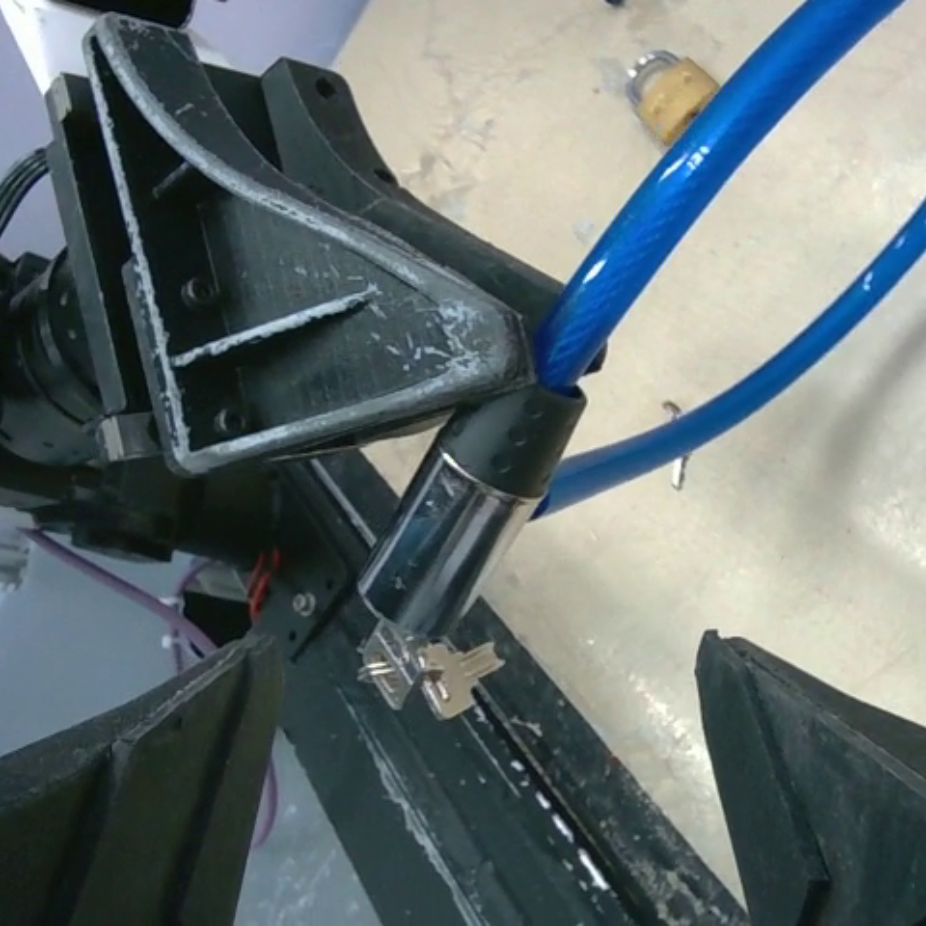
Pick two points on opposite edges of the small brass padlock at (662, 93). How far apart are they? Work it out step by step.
Actual span ≈ 3.8 cm
Endpoints: (639, 120), (692, 60)
Apparent span = √((692 − 639)² + (120 − 60)²) = 80 px
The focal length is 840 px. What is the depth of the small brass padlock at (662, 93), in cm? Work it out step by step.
Depth = focal length × actual span ÷ apparent span = 840 × 3.8 ÷ 80 = 39.9 cm
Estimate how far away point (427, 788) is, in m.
0.41
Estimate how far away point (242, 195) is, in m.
0.17
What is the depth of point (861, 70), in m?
0.37
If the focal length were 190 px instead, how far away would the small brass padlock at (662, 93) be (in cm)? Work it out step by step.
Depth = focal length × actual span ÷ apparent span = 190 × 3.8 ÷ 80 = 9.0 cm
